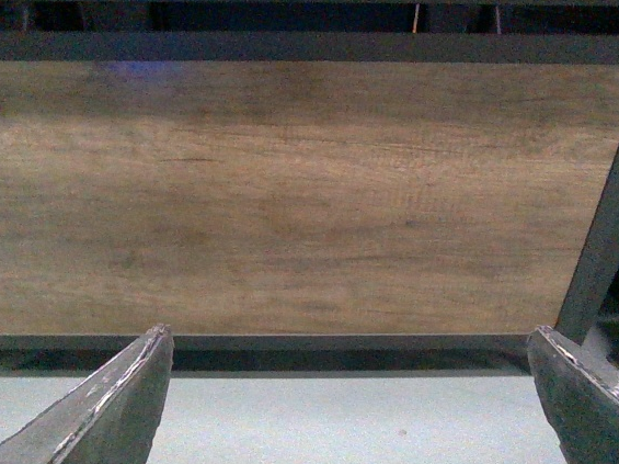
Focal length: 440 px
### Calculate the distance from the spot at pixel [526, 217] to the wood-grain panel located at [289, 194].
12.0 inches

### distance from camera to the spot at pixel [526, 217]?
22.0 inches

### is the spot at pixel [160, 248] behind the spot at pixel [346, 116] depth-wise
Write 1 for yes and 0 for no.
1

### Tell me the distance from the viewpoint to the spot at pixel [183, 153].
20.4 inches

